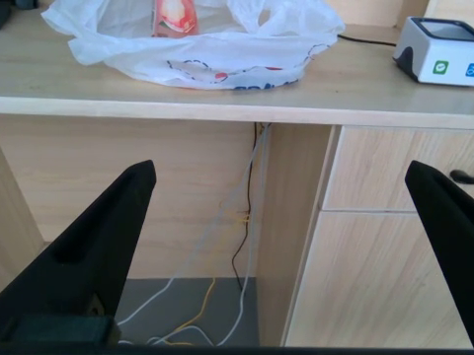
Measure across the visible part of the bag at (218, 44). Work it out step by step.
Actual size ≈ 30.8 cm
Opposite edges: (69, 44), (333, 44)
Size in the image = 333 - 69 = 264 px
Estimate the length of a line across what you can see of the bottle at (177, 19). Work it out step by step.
Actual size ≈ 5.7 cm
Opposite edges: (154, 19), (197, 19)
Size in the image = 197 - 154 = 43 px
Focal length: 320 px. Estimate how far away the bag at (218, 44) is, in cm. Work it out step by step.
Depth = focal length * actual size / size in the image = 320 * 30.8 / 264 = 37.3 cm
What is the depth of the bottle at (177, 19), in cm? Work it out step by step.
Depth = focal length * actual size / size in the image = 320 * 5.7 / 43 = 42.4 cm
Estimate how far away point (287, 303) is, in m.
0.637
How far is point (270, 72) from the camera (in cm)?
38.4
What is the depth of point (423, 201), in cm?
12.1
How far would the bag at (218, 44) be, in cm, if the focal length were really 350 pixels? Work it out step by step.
Depth = focal length * actual size / size in the image = 350 * 30.8 / 264 = 40.8 cm
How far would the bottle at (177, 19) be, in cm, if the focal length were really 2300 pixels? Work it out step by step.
Depth = focal length * actual size / size in the image = 2300 * 5.7 / 43 = 304.9 cm
